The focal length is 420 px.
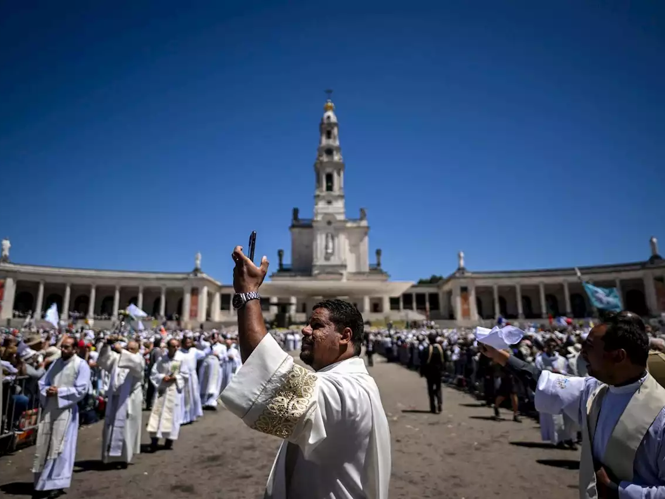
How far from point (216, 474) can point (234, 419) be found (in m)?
4.95

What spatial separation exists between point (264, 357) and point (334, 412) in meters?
0.39

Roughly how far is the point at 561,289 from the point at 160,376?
65390mm

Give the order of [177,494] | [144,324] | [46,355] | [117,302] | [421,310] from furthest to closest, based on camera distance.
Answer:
[421,310] → [117,302] → [144,324] → [46,355] → [177,494]

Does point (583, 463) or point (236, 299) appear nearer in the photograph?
point (236, 299)

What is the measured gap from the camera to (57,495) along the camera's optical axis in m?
5.75

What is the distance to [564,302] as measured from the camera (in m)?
62.9

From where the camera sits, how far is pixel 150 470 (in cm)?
689

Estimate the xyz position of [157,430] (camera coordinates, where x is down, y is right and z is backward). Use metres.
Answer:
(3.51, -3.39, -8.08)

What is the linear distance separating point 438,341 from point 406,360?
10.8 meters

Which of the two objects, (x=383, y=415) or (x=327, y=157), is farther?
(x=327, y=157)

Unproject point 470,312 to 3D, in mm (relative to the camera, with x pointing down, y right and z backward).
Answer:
(8657, 18962, -57915)

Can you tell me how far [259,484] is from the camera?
20.4 feet

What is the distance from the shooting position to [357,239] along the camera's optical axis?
64.5 metres

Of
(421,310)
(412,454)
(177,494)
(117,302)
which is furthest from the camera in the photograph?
(421,310)

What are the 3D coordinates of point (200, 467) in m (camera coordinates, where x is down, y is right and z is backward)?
(3.69, -2.23, -7.08)

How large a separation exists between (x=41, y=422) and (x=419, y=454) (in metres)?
6.18

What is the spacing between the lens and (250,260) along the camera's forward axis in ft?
6.58

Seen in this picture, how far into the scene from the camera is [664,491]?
6.73 ft

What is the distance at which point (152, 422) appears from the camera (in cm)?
813

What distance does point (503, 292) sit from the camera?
6547 centimetres

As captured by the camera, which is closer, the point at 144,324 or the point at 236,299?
the point at 236,299

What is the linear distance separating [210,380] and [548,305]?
63.7m
